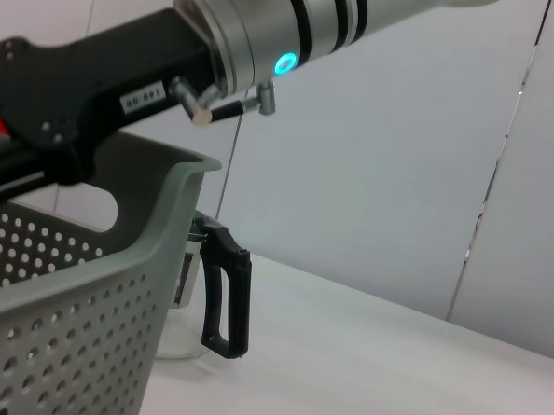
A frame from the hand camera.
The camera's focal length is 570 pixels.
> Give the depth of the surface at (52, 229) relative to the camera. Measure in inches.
13.8 in
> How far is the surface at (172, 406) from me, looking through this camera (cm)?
41.3 cm
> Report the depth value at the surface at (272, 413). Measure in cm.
43.7 cm
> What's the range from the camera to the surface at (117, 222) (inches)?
13.2 in
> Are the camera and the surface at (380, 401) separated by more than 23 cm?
yep
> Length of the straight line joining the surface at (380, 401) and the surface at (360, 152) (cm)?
41.6 cm
